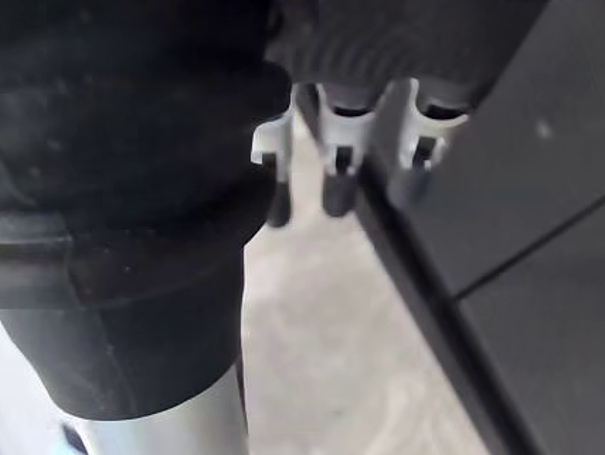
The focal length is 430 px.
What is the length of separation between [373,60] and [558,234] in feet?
1.175

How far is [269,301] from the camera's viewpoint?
0.285 meters

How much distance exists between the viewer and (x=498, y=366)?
12.78 inches

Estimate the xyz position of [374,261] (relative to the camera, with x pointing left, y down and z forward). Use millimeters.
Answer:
(-54, 26, 316)

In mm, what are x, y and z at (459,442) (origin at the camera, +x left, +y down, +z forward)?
(-116, 159, 300)

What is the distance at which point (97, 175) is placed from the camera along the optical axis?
4.9 cm

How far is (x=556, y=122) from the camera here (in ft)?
1.321

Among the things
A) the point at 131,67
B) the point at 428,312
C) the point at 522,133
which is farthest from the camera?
the point at 522,133

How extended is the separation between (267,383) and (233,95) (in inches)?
9.72

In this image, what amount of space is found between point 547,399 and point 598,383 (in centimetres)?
5.7

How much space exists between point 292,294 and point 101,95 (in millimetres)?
253

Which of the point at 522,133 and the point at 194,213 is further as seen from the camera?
the point at 522,133

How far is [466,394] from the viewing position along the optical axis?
1.023ft

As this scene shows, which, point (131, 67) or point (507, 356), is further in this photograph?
point (507, 356)

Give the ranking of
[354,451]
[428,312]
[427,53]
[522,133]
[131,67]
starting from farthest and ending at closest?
[522,133]
[428,312]
[354,451]
[427,53]
[131,67]

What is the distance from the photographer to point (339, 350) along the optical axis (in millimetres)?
291

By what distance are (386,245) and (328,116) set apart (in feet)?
0.607

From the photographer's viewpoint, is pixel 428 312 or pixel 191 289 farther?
pixel 428 312

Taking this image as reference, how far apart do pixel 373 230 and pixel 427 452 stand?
0.541ft

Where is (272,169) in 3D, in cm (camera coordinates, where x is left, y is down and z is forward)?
(1.0, -2.0, 15.3)

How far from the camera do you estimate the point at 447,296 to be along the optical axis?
0.327 meters

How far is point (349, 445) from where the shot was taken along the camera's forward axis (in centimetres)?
27.7

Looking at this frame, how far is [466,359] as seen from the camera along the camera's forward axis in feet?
1.048
